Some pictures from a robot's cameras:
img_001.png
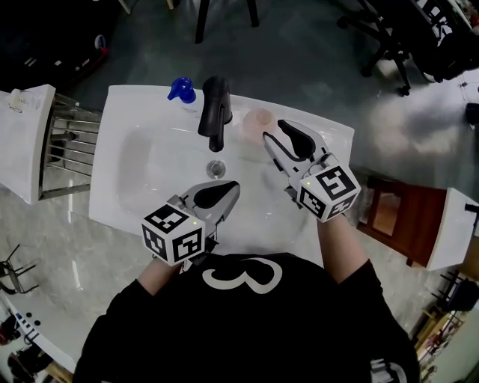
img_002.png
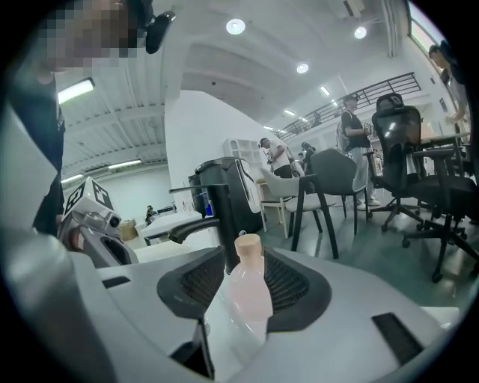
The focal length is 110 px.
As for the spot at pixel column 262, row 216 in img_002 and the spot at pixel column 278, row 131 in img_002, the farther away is the spot at pixel column 278, row 131 in img_002.
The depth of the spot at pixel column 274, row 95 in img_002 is 4.9m.
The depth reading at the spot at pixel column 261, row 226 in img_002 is 1.5m.
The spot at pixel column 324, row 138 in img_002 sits 4.1m from the camera.
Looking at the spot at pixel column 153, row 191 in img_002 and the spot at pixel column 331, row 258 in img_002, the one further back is the spot at pixel column 153, row 191 in img_002.
